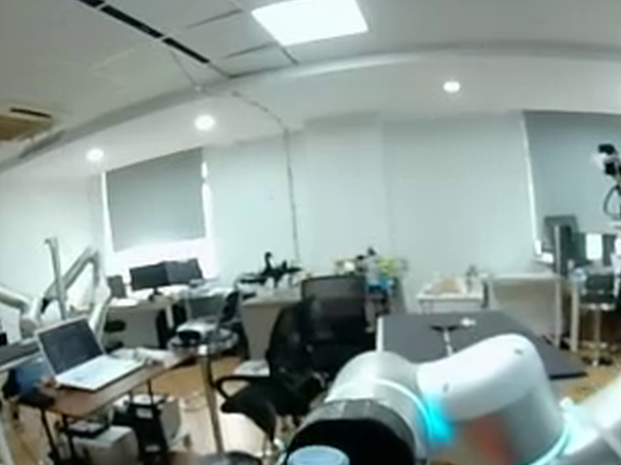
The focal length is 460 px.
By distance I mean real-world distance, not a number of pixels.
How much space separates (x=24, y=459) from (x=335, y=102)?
4.020 m

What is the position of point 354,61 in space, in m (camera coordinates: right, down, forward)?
(0.328, -1.330, 3.335)

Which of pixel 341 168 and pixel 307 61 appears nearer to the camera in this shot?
pixel 307 61

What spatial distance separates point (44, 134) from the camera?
3.884m

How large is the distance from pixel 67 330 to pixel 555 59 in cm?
367.5

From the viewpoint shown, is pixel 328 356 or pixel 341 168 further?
pixel 341 168

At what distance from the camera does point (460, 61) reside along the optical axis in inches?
127.58

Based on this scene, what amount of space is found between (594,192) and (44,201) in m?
6.478

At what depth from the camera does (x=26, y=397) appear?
5.079ft

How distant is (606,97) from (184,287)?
202.44 inches

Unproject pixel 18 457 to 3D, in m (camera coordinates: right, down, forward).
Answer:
(-2.073, 1.441, 2.432)

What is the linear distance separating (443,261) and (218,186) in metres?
2.725

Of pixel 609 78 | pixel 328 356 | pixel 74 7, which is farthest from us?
pixel 609 78

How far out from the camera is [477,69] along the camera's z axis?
3.483 metres

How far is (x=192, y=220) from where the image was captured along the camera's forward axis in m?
5.508

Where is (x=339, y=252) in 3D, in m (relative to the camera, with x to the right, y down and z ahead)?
(0.312, 0.219, 4.918)

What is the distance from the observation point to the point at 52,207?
5.267 m

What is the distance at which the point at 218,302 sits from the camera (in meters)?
4.863

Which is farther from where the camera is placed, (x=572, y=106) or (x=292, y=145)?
(x=292, y=145)

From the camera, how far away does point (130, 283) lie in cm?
553.7

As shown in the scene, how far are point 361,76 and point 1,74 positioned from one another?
8.915 ft

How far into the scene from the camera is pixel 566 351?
3.955 metres

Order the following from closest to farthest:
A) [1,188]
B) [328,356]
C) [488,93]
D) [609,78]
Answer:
[328,356] → [609,78] → [488,93] → [1,188]
